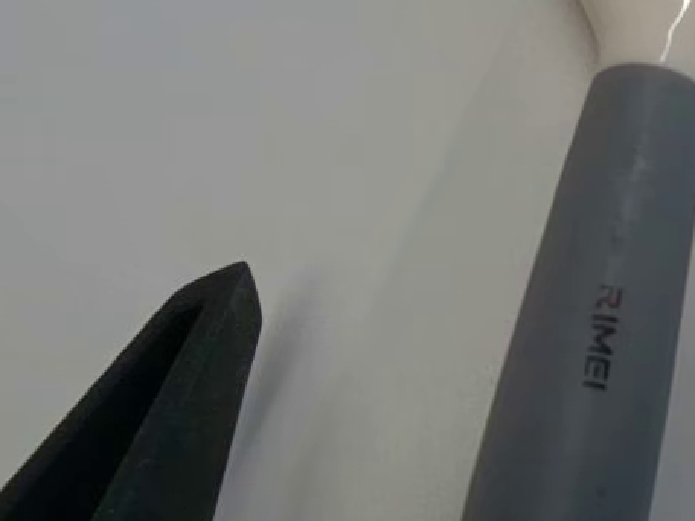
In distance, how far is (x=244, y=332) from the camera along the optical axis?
0.122 m

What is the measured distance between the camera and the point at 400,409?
0.145 meters

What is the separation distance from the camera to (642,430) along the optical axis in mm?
121

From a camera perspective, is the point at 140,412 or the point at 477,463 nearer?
the point at 140,412

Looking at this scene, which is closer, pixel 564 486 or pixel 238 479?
pixel 564 486

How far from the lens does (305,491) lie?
14.4 centimetres

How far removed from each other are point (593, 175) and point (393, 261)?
0.034 m

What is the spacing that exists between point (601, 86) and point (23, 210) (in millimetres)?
89

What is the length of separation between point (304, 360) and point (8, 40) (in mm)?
70

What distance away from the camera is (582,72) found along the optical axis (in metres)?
0.154

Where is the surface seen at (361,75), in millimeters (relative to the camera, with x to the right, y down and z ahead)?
(3, -29, 160)

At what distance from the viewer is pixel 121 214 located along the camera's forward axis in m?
0.160

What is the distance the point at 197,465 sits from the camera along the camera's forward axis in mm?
103

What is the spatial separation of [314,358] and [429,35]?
0.179ft

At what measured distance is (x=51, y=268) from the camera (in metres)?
0.160

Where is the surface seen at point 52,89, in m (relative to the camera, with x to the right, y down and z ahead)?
(-0.044, -0.026, 0.168)

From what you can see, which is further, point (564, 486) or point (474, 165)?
point (474, 165)
